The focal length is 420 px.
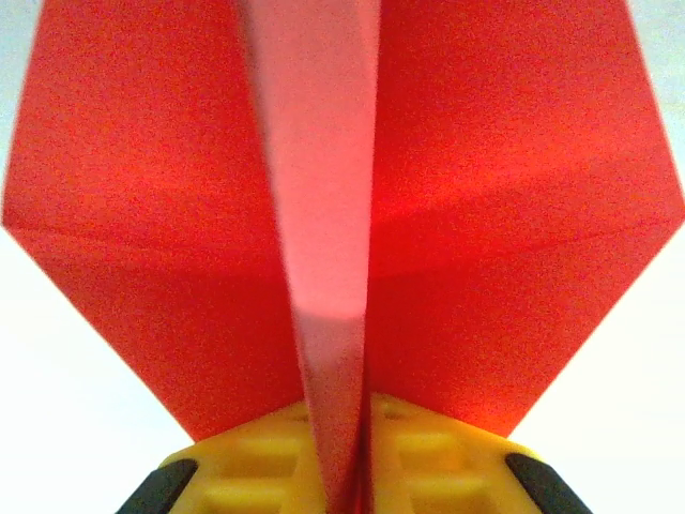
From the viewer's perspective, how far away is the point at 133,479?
11.5 cm

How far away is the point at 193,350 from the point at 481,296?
6.0 centimetres

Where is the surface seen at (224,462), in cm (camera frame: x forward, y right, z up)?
(6.5, -1.9, -3.2)

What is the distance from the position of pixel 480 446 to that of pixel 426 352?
0.079ft

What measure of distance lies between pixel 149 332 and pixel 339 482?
45mm

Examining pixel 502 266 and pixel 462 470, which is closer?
pixel 462 470

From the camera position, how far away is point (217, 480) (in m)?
0.059

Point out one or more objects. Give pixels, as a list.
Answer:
- red wings (491,214)

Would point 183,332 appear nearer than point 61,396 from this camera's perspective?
Yes

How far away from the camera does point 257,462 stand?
7.1cm

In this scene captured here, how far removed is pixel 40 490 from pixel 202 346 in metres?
0.084

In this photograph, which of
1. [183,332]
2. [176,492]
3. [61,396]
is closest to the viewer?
[176,492]

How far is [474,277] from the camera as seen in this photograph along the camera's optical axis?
90 mm

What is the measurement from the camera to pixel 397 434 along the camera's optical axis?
7.1 cm

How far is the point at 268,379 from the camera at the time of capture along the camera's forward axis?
0.083 m

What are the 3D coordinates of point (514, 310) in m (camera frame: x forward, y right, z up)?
(0.091, 0.037, -0.012)

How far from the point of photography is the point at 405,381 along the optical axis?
0.087 meters

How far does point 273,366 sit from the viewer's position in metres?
0.082
